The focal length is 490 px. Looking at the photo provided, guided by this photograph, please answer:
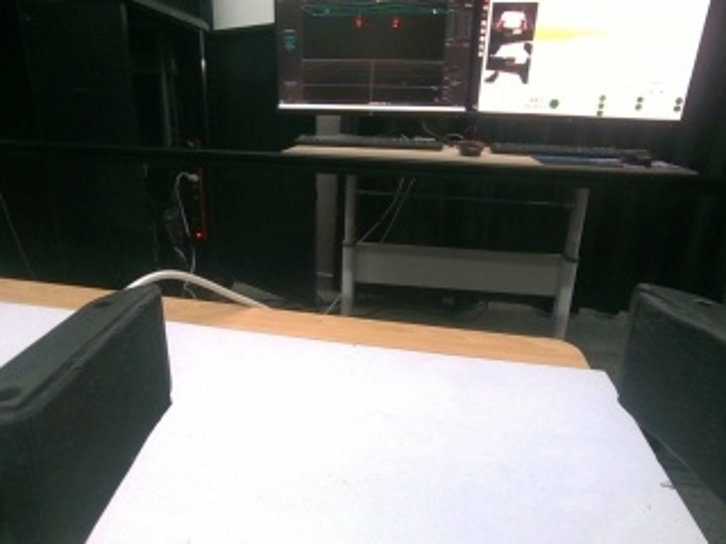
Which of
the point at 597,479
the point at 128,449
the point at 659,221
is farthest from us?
the point at 659,221

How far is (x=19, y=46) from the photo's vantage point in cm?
128.2

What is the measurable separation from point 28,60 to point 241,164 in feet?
2.456

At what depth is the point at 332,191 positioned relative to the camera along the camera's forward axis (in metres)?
2.079

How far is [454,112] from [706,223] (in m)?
1.276

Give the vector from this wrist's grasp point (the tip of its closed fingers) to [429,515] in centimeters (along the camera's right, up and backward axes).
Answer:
(3.0, -11.5, -13.4)

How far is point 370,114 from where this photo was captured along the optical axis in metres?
1.664

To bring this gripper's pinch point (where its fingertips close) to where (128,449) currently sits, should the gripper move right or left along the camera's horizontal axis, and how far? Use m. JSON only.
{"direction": "left", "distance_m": 0.041}

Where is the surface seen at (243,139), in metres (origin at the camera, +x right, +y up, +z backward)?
(-0.516, 0.573, -2.103)

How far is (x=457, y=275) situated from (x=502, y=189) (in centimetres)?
53.7

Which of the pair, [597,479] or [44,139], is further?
[44,139]

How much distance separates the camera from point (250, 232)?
215.1 centimetres

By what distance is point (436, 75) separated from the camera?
5.299ft

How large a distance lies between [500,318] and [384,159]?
1322 mm

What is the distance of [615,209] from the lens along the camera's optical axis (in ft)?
7.187

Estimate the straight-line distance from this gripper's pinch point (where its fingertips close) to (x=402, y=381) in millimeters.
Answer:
266

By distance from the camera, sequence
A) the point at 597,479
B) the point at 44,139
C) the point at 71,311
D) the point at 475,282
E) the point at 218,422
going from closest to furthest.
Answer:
the point at 597,479 → the point at 218,422 → the point at 71,311 → the point at 44,139 → the point at 475,282

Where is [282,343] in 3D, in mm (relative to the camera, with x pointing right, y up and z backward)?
(-69, -61, -418)

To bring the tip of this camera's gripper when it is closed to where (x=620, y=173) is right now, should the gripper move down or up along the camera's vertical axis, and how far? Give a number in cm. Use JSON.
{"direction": "up", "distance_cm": 21.9}

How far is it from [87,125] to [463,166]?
3.890ft

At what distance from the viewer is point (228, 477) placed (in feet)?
0.863

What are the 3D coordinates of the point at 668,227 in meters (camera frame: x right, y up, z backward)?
(1.315, 0.192, -2.182)

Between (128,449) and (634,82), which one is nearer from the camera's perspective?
(128,449)

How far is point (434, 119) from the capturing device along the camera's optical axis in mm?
1692

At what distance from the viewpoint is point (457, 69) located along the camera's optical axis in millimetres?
1605

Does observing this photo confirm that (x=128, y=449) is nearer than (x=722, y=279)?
Yes

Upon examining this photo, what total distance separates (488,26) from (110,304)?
1.715 m
